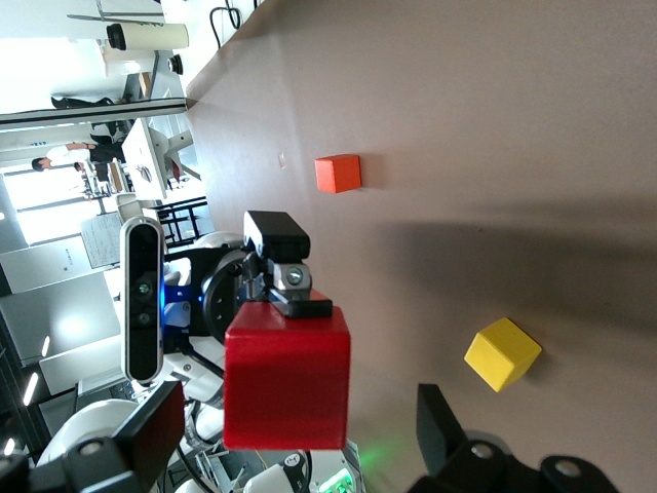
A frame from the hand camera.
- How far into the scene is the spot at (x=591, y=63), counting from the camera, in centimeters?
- Depth: 30.5 centimeters.
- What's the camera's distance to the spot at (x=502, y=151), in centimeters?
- It's about 38.8 centimeters away.
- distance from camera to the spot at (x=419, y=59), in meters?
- Roughly 0.446 meters from the viewpoint.
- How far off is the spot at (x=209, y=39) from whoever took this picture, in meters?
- Its depth is about 1.002 meters.
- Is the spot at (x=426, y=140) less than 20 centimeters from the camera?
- No
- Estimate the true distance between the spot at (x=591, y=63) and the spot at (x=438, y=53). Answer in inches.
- I get 6.3 inches.
